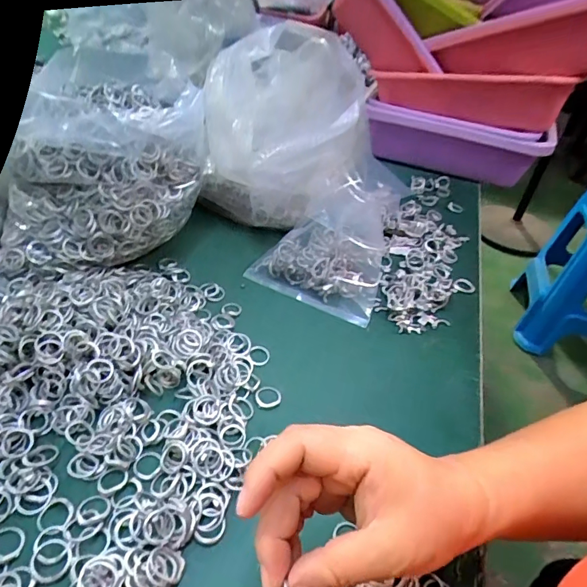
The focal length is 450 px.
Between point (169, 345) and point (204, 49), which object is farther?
point (204, 49)

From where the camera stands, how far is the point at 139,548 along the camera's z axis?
0.28 meters

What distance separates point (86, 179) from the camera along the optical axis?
0.41 metres

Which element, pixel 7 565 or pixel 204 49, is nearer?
pixel 7 565

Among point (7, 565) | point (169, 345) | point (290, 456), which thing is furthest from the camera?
point (169, 345)

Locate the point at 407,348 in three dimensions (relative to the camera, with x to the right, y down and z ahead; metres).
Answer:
(0.112, 0.054, 0.443)

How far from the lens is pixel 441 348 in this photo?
1.441ft

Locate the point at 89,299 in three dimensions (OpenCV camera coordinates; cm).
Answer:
(-18.1, 0.5, 40.2)

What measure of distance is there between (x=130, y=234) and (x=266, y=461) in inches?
12.10

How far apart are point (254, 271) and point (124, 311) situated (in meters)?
0.15

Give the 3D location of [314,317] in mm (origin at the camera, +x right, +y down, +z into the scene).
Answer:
(22, 26, 474)

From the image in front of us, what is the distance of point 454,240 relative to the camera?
1.906ft

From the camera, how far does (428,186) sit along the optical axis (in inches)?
26.56

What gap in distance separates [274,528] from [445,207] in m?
0.54

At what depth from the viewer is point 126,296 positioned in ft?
1.40

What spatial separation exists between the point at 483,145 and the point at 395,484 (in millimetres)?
569

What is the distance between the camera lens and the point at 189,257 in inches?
20.60

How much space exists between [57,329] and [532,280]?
5.034 feet

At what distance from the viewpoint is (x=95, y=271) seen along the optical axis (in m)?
0.45

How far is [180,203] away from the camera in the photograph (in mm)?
467

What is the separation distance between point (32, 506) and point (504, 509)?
11.48 inches

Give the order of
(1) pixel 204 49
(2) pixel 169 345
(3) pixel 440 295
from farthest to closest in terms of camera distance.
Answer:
(1) pixel 204 49 → (3) pixel 440 295 → (2) pixel 169 345

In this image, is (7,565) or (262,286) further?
(262,286)
